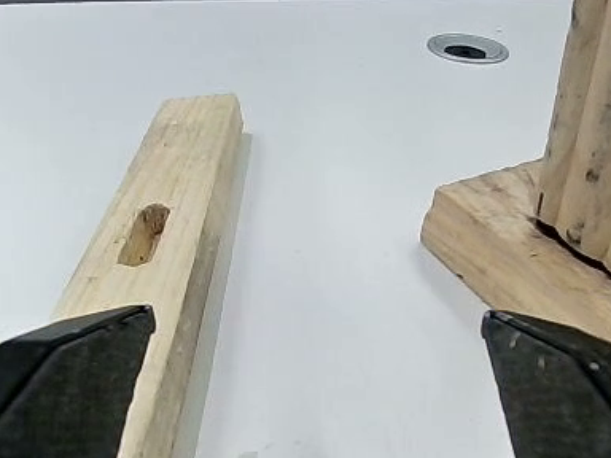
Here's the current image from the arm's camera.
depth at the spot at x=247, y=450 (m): 0.13
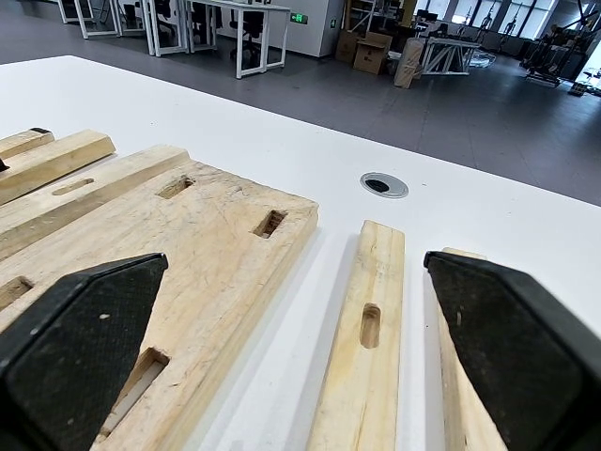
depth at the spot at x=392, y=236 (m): 0.25
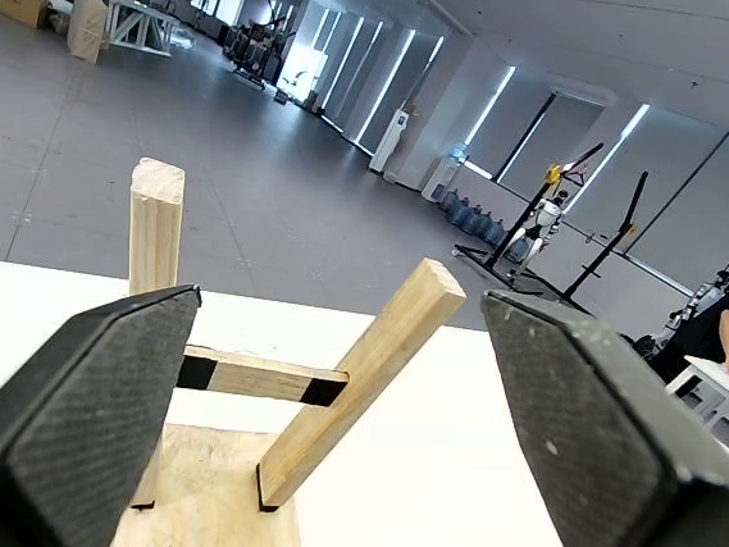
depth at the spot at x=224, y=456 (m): 0.29
